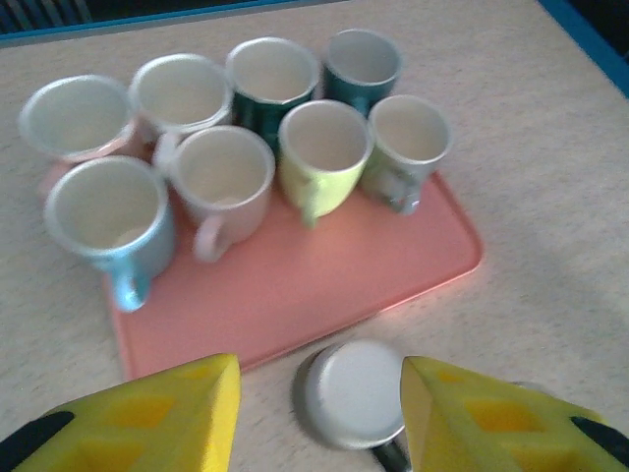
Q1. I'm trying to figure out where the handle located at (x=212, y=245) is compared to the tips of the gripper fingers. Can you give me x, y, z in centimeters? The axes follow the camera: x right, y down, z forward.
A1. (-8.1, -2.6, 20.8)

